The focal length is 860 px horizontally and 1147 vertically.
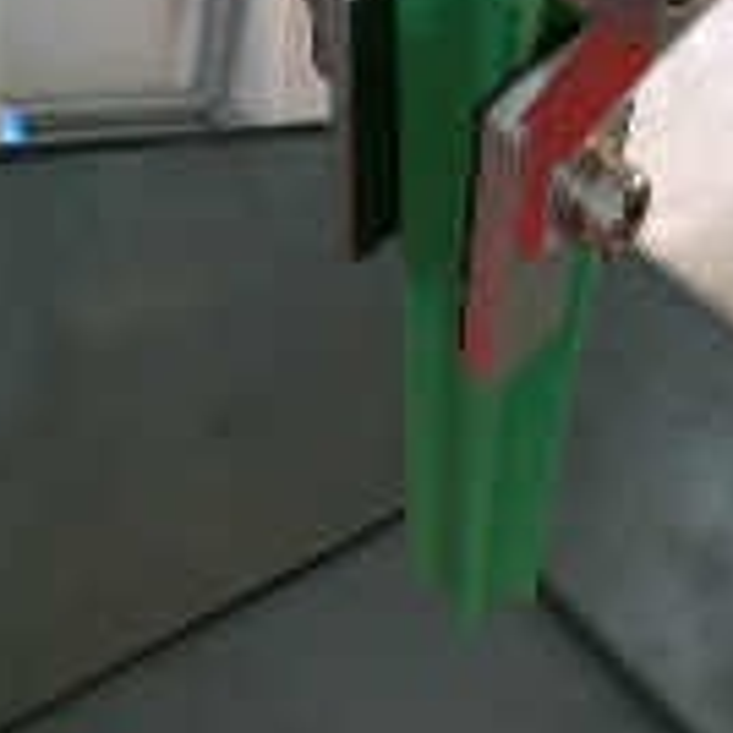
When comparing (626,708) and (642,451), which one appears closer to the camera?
(626,708)

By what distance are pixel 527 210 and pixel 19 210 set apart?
1.277 feet

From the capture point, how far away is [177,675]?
473 millimetres

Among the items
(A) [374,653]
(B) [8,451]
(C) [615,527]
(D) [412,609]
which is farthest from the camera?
(C) [615,527]

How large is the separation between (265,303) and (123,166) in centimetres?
10.8

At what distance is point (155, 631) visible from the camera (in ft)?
1.555

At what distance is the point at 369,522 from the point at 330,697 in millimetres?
120

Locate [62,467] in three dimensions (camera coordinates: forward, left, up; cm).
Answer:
(44.9, 15.8, -4.0)

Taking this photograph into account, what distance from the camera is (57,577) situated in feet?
1.445

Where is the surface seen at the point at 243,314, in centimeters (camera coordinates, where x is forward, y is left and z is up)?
(53.8, 7.6, 2.4)

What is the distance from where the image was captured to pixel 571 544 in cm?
60.8

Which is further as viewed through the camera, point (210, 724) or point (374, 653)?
point (374, 653)

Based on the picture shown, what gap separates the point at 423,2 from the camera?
0.432ft

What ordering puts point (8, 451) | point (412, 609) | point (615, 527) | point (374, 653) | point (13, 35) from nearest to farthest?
point (8, 451) < point (374, 653) < point (412, 609) < point (615, 527) < point (13, 35)

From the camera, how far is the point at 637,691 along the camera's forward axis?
567 mm

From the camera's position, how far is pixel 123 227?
1.608ft

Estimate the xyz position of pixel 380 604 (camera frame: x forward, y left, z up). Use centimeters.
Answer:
(55.6, -0.9, -11.7)

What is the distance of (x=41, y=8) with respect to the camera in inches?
38.11

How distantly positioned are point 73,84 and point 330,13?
97.4cm

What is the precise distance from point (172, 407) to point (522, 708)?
0.841 ft

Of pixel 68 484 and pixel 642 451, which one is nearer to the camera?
pixel 68 484

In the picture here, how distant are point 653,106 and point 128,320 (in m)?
0.480

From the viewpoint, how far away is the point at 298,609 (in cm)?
53.2
